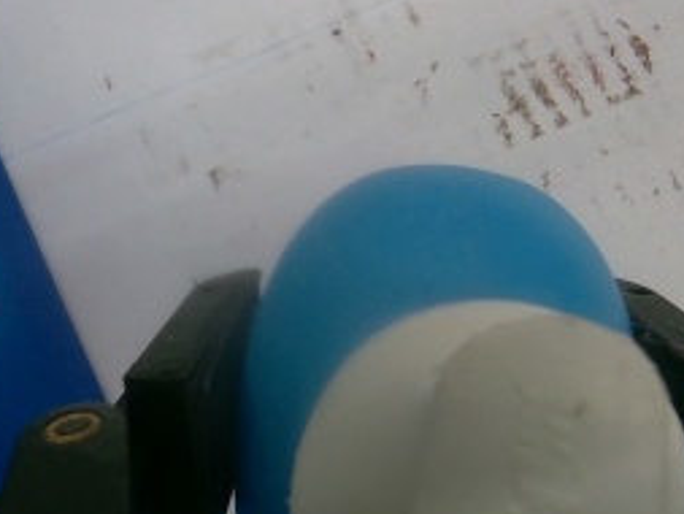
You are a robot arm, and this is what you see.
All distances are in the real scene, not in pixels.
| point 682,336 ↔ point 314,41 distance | 196 mm. |
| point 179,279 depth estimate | 235 mm. |
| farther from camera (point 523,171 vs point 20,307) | Point 523,171. |
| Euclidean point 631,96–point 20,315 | 245 mm. |
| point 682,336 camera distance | 83 mm. |
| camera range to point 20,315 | 200 mm. |
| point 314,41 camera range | 241 mm. |
